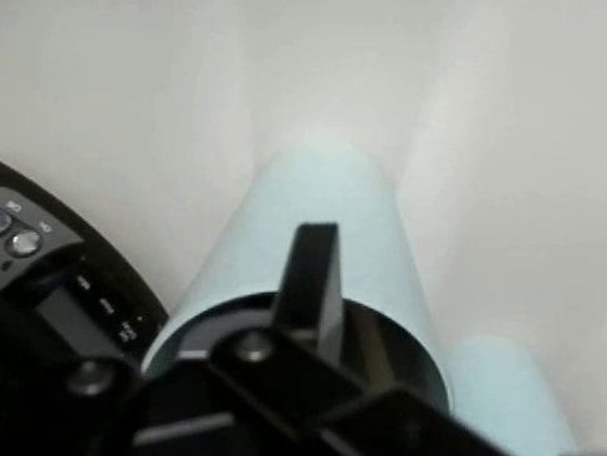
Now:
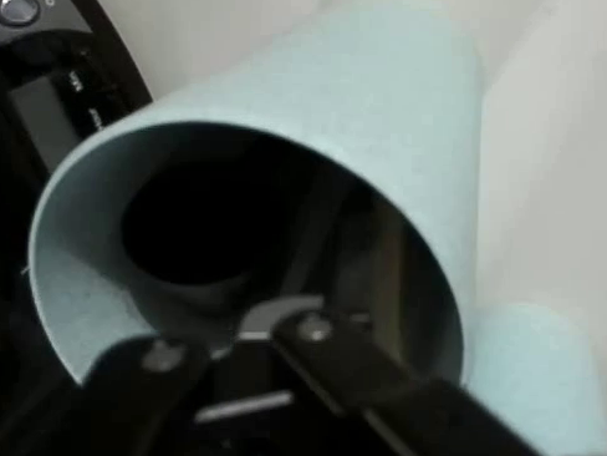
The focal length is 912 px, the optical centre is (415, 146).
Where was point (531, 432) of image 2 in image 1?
[503, 439]
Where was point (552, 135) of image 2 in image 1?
[454, 208]
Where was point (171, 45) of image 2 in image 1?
[144, 230]
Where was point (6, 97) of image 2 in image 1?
[34, 312]
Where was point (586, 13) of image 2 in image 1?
[451, 115]
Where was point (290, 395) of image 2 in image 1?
on the gripper
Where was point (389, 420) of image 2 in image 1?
on the gripper
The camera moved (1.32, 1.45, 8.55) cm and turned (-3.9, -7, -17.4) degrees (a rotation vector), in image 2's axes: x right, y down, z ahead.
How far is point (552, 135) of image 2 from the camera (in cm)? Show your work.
Same point in image 1: (454, 208)
Lens distortion: small
Without the rotation = (454, 208) rotated by (3.9, 7, 17.4) degrees = (554, 173)
Disparity in y = 173 - 135 = 38 px
Pixels from centre = 173 - 146 = 27 px
Depth = (focal length * move down - pixels from centre * move ahead) / disparity = (912 * 1.45 - 27 * 8.55) / 38 = (1322.4 - 230.85) / 38 = 1091.55 / 38 = 28.7 cm
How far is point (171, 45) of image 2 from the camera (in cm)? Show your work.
Same point in image 1: (144, 230)
Lens distortion: small
Without the rotation = (144, 230) rotated by (3.9, 7, 17.4) degrees = (257, 101)
Disparity in x = 257 - 171 = 86 px
Pixels from centre = 257 - 415 = -158 px
Depth = (focal length * move right - pixels from centre * move ahead) / disparity = (912 * 1.32 - (-158) * 8.55) / 86 = (1203.84 - (-1350.9)) / 86 = 2554.74 / 86 = 29.7 cm
